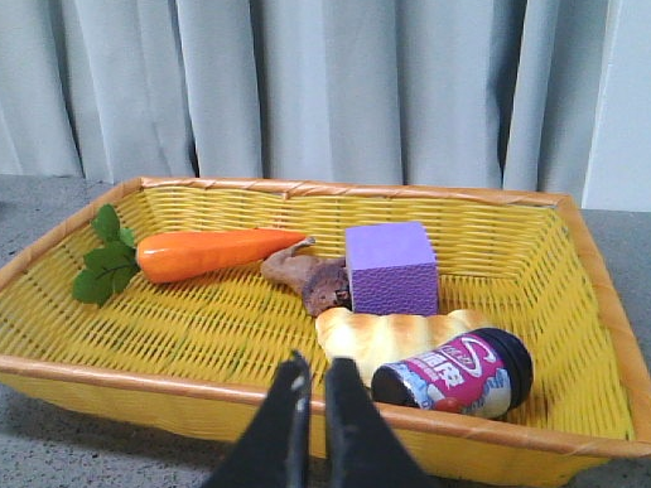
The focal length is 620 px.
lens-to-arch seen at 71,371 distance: no arch visible
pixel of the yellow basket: 218,389
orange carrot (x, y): 216,251
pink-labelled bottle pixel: 457,373
